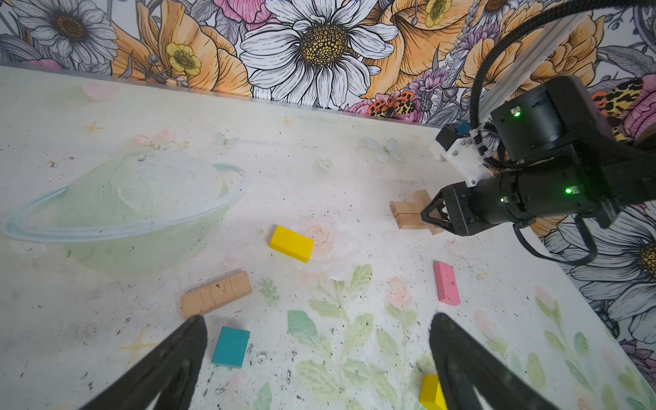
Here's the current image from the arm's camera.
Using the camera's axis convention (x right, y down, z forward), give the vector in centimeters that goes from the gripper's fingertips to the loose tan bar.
[-12.2, 5.6, 17.8]
